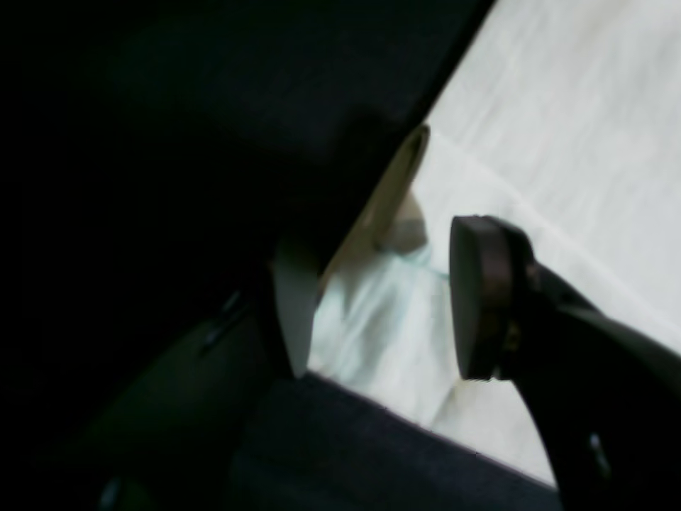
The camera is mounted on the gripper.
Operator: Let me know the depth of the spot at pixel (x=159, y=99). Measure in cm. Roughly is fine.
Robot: 13
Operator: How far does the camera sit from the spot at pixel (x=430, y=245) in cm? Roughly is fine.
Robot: 14
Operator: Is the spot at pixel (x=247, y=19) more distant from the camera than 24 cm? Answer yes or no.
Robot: No
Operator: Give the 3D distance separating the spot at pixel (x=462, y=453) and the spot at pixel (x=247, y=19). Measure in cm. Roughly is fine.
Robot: 18
